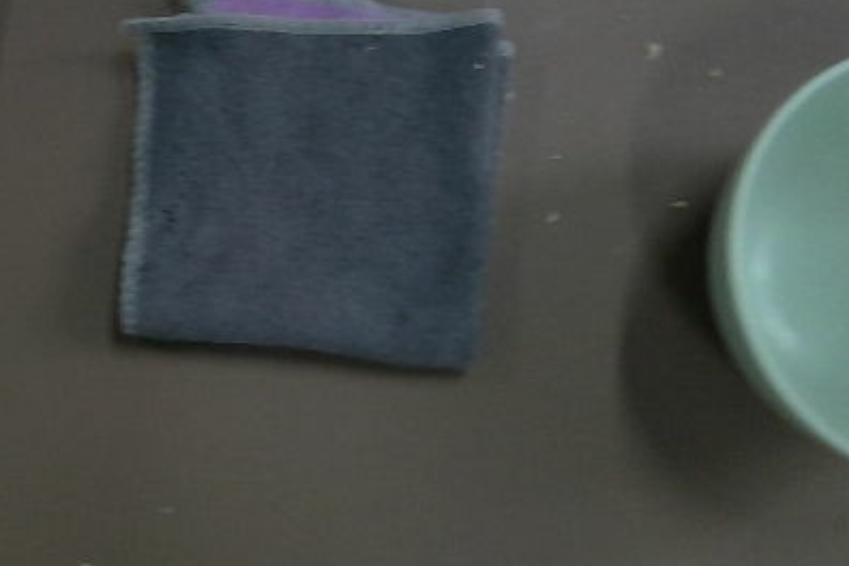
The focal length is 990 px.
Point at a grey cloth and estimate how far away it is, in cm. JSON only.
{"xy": [318, 153], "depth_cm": 34.4}
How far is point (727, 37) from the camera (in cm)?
36.5
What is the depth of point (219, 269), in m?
0.33
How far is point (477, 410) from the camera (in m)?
0.34
